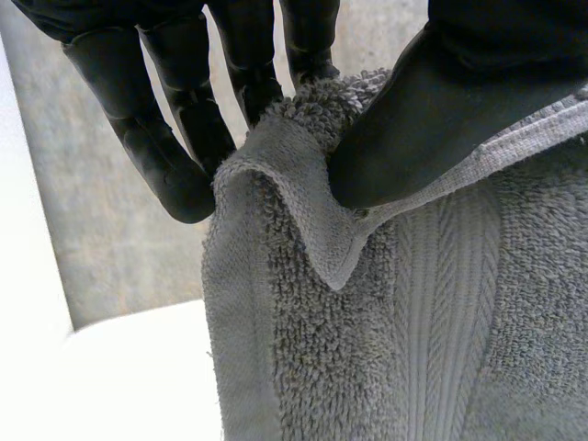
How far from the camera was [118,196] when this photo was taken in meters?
0.643

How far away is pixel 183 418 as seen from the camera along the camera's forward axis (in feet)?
1.266

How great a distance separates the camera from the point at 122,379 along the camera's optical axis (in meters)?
0.464

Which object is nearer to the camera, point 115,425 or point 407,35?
point 115,425

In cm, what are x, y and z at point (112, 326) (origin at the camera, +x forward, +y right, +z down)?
(62.4, -31.8, 18.0)

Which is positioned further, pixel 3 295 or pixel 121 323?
pixel 121 323

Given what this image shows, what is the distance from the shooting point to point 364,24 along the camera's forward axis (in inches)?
28.03

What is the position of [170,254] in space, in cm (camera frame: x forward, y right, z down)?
(67.4, -23.3, 5.7)

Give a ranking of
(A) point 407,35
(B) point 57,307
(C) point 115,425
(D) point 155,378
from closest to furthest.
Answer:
(C) point 115,425
(D) point 155,378
(B) point 57,307
(A) point 407,35

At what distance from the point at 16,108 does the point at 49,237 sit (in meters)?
0.212

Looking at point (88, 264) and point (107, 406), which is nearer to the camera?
point (107, 406)

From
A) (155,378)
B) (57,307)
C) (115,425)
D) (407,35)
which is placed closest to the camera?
(115,425)

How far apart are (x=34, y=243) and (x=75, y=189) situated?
115mm

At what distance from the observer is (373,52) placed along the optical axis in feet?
2.370

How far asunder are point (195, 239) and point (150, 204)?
0.103 m

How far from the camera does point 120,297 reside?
661 millimetres

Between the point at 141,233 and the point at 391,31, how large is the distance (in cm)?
63.2

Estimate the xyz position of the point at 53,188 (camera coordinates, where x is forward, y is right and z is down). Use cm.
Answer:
(61.7, -41.6, -6.0)

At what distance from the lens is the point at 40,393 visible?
1.481ft

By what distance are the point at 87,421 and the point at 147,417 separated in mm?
67

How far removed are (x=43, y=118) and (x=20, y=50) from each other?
10.9cm

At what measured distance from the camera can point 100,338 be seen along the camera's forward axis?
582mm

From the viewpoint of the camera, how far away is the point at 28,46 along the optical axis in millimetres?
586
